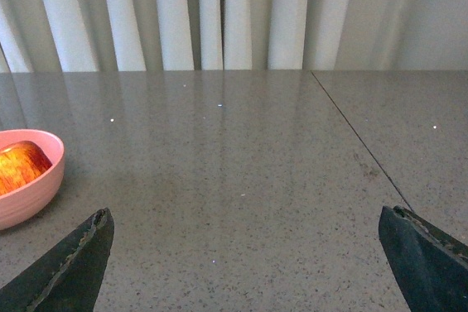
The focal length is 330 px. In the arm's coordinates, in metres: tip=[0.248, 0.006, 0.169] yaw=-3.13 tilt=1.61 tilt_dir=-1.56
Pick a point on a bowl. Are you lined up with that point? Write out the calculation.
Bowl: at (12, 204)
Going straight down, the gripper lands: below the image
Offset right in the image ≈ -0.171 m
Offset up in the image ≈ 0.133 m
Image right, in the arm's axes = (cos(yaw), sin(yaw)) = (cos(-3.13), sin(-3.13)) = (-1.000, -0.012)
Image up, in the arm's axes = (-sin(yaw), cos(yaw)) = (0.012, -1.000)
Move = offset right * image right + offset up * image up = -0.171 * (-1.000, -0.012) + 0.133 * (0.012, -1.000) = (0.173, -0.131) m
New position = tip + move = (0.248, 0.006) + (0.173, -0.131) = (0.421, -0.125) m
Distance to move = sqrt(0.173^2 + (-0.131)^2) = 0.217 m
Lined up (within 0.02 m)? 0.217 >= 0.02, so no
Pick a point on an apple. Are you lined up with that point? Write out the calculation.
Apple: at (7, 170)
Going straight down, the gripper lands: below the image
Offset right in the image ≈ -0.193 m
Offset up in the image ≈ 0.170 m
Image right, in the arm's axes = (cos(yaw), sin(yaw)) = (cos(-3.13), sin(-3.13)) = (-1.000, -0.012)
Image up, in the arm's axes = (-sin(yaw), cos(yaw)) = (0.012, -1.000)
Move = offset right * image right + offset up * image up = -0.193 * (-1.000, -0.012) + 0.170 * (0.012, -1.000) = (0.195, -0.168) m
New position = tip + move = (0.248, 0.006) + (0.195, -0.168) = (0.443, -0.162) m
Distance to move = sqrt(0.195^2 + (-0.168)^2) = 0.257 m
Lined up (within 0.02 m)? 0.257 >= 0.02, so no
